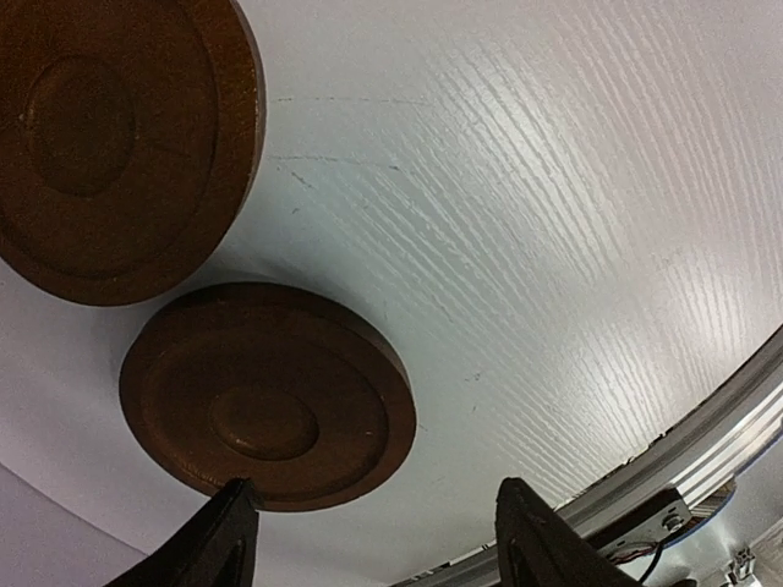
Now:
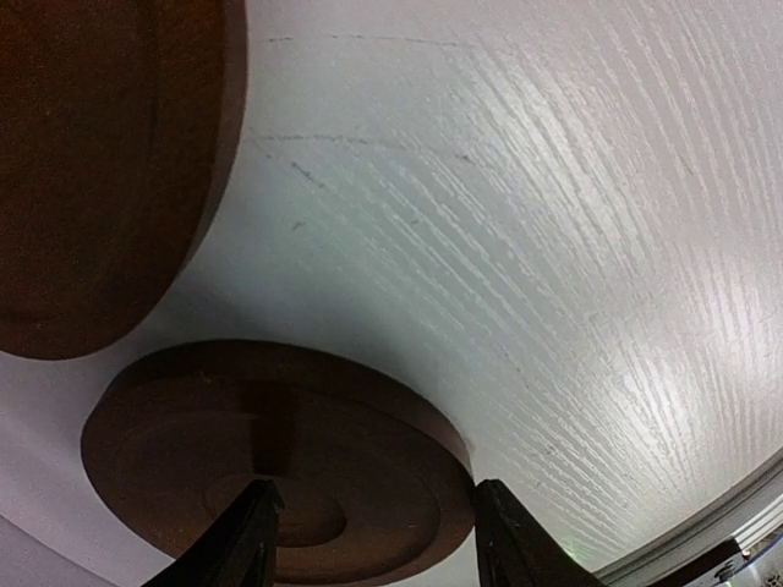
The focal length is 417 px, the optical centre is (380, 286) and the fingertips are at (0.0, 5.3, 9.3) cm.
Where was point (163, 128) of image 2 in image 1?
[220, 152]
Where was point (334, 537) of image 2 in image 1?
[310, 447]
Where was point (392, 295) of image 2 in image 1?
[354, 254]
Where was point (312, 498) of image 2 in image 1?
[293, 410]
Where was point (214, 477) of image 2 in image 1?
[221, 390]
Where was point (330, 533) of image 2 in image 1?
[307, 444]
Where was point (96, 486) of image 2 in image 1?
[124, 406]
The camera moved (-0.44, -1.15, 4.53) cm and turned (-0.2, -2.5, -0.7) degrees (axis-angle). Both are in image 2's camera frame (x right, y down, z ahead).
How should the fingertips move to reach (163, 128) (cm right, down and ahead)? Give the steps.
Same point in image 1: (220, 152)
Lens distortion: too large to triangulate
Estimated depth ≈ 5.3 cm
Right of the camera ≈ -3.2 cm
Down from the camera ≈ -2.4 cm
Offset = (right, down, depth) - fingertips = (-3.2, -2.4, 5.3) - (0.0, 5.3, 9.3) = (-3.2, -7.7, -4.0) cm
Between the fingers? no
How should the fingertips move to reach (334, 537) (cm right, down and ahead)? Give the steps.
Same point in image 1: (310, 447)
Lens distortion: too large to triangulate
Estimated depth ≈ 10.0 cm
Right of the camera ≈ -1.3 cm
Down from the camera ≈ 6.9 cm
Offset = (right, down, depth) - fingertips = (-1.3, 6.9, 10.0) - (0.0, 5.3, 9.3) = (-1.3, 1.6, 0.7) cm
Between the fingers? maybe
